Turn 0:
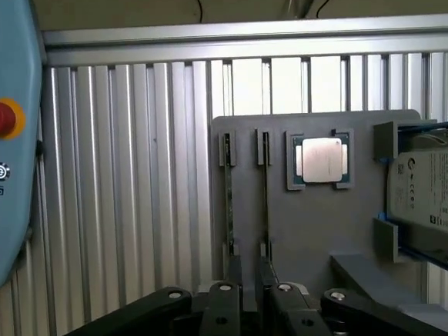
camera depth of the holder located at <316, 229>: 305 mm
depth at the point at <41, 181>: 327 mm
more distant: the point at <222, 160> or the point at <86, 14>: the point at <86, 14>
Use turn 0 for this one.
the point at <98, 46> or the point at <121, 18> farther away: the point at <121, 18>
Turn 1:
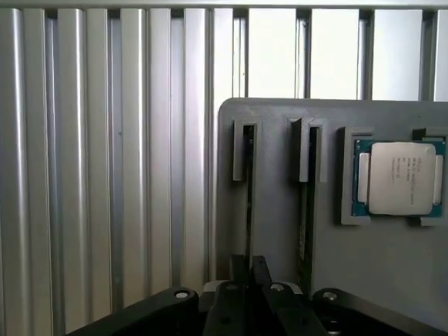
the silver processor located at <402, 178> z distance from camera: 170 mm
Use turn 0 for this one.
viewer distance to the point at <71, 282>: 323 mm
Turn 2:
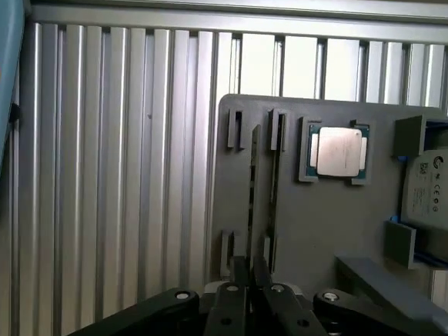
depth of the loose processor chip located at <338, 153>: 262 mm
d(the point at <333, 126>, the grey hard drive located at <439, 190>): 97 mm
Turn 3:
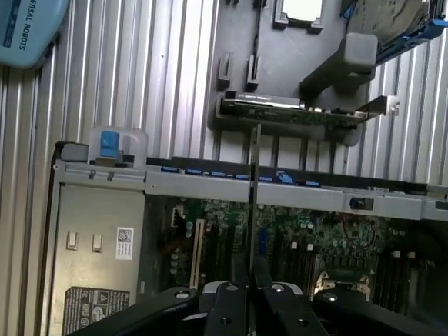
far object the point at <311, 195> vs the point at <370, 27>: the point at <370, 27>
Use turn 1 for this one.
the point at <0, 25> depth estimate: 195 mm
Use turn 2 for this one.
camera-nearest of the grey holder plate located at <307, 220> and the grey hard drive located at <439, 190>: the grey hard drive
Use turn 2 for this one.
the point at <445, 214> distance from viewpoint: 221 mm
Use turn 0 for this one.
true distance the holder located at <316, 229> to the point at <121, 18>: 1180 mm
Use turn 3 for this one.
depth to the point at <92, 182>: 232 mm
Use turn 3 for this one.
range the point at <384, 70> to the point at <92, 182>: 404 mm
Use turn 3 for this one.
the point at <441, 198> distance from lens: 336 mm
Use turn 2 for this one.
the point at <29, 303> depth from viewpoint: 280 mm
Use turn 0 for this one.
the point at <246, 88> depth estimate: 315 mm
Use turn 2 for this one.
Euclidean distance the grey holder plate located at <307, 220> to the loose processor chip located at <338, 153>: 66 mm
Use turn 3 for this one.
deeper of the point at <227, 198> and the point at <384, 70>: the point at <384, 70>
